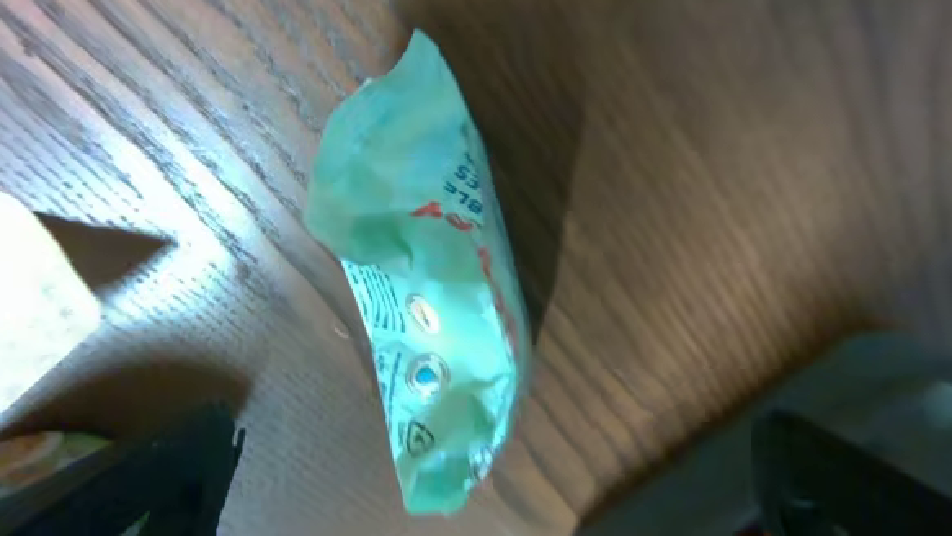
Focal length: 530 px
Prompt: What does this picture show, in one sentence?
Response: It shows a close view of a crumpled mint-green packet lying on a wood-grain surface, with a few partly visible objects around the edges.

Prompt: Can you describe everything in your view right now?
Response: A crumpled mint-green packet with small printed text and symbols lies on a brown wood-grain surface. A pale object and a blurry, multicoloured item are partly visible at the left edge, and a dark grey shape sits in the lower right. Dark gripper fingers show at the bottom corners, and light glares off the wood on the left.

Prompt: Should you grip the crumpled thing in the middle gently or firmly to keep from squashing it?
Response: Gently

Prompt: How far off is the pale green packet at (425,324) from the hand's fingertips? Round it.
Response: around 6 cm

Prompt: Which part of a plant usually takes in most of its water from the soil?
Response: The roots

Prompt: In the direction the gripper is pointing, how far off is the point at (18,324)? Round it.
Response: around 5 cm

